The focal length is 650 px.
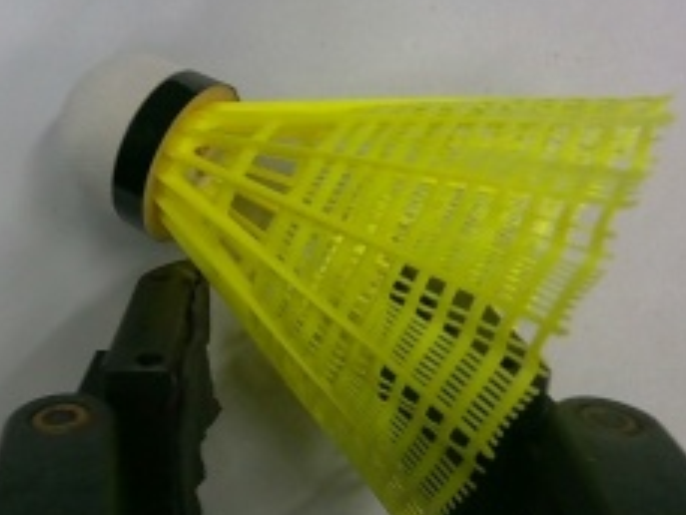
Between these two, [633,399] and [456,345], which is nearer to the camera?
[456,345]

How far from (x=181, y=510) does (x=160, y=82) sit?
2.32 inches

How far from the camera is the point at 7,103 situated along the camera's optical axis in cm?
11.3

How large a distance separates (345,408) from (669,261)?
80 millimetres

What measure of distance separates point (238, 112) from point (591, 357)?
0.079 meters

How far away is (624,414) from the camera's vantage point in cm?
7.6

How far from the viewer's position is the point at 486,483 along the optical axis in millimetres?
75

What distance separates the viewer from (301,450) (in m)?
0.115

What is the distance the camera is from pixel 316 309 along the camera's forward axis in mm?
73

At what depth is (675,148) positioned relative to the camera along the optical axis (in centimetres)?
13.0

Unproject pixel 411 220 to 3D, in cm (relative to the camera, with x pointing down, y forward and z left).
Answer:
(-0.4, 7.0, -0.7)

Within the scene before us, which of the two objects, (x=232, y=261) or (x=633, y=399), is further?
(x=633, y=399)

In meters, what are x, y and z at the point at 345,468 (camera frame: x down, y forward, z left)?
(0.038, 0.116, 0.000)

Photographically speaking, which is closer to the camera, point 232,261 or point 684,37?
point 232,261

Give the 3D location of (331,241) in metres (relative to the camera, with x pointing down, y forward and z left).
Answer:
(-0.002, 0.073, 0.002)

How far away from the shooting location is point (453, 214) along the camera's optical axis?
0.076 m

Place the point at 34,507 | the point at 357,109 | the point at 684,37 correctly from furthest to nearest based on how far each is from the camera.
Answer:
the point at 684,37
the point at 357,109
the point at 34,507

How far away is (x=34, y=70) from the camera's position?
114mm

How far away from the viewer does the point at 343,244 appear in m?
0.072

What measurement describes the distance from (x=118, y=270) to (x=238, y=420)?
0.113ft

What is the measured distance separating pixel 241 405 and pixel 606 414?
61mm

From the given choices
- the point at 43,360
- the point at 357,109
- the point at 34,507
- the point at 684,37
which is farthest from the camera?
the point at 684,37
